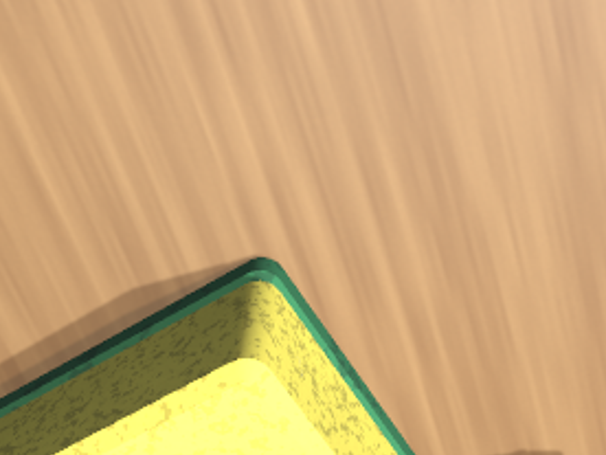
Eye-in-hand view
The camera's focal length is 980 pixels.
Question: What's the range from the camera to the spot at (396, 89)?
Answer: Around 12.8 centimetres.

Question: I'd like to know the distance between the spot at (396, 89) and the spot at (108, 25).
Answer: Roughly 3.7 centimetres.

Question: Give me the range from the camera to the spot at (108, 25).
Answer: It's 12.6 centimetres away.

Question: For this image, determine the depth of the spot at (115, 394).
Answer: Approximately 12.6 centimetres.

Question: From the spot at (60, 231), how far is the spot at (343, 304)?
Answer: It's about 4.1 centimetres.

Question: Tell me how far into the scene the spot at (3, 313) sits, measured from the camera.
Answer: Depth: 14.5 centimetres.

